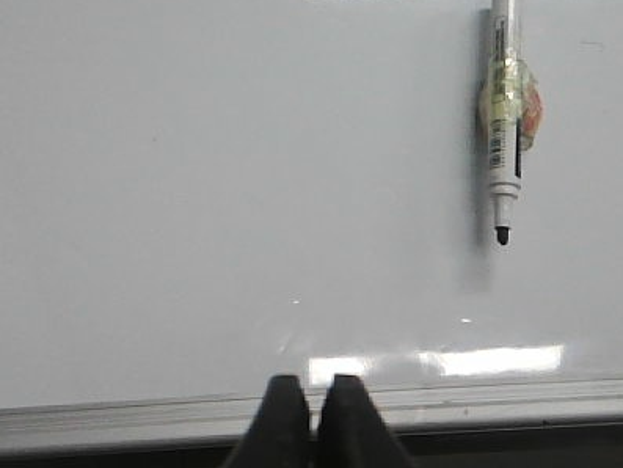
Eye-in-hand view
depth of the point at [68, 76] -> 36.5 cm.
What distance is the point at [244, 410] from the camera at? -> 33.1 cm.
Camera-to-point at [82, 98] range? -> 36.3 cm.
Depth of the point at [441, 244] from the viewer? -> 35.6 cm.
